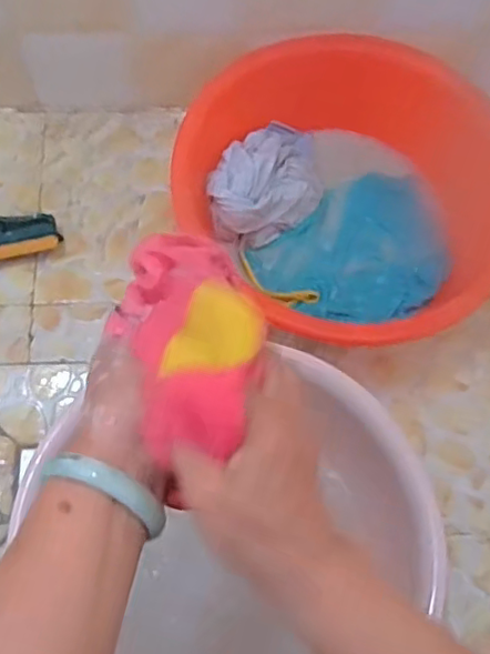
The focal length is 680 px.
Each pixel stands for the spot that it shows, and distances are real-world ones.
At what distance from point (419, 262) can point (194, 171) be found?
30.1 cm

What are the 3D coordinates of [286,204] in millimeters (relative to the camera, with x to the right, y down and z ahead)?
(51, -150, 859)

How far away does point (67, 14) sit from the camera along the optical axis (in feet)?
2.79

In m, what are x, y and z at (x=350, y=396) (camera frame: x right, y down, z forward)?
(0.100, 0.067, 0.649)

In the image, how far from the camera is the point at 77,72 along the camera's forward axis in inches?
36.51

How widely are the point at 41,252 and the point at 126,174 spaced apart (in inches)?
6.47

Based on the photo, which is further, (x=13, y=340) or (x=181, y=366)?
(x=13, y=340)

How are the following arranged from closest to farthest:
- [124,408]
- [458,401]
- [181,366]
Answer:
[181,366], [124,408], [458,401]

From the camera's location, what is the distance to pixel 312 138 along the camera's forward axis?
916 mm

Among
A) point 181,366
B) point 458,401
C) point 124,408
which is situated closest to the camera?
point 181,366

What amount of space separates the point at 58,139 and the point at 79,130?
0.03 metres

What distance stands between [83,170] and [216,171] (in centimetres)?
21.3

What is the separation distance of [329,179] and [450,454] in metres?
0.39

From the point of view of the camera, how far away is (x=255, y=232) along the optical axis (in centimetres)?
86.4

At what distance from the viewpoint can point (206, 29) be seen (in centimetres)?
87.5

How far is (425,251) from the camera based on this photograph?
873 mm

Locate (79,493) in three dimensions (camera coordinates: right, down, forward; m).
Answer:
(-0.086, 0.086, 0.343)

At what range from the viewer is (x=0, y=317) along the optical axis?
84.9cm

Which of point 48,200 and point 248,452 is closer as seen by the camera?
point 248,452

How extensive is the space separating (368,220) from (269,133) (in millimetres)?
170

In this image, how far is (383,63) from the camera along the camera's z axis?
0.85 m

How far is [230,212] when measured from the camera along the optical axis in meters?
0.83

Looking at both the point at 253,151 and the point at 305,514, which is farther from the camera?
the point at 253,151
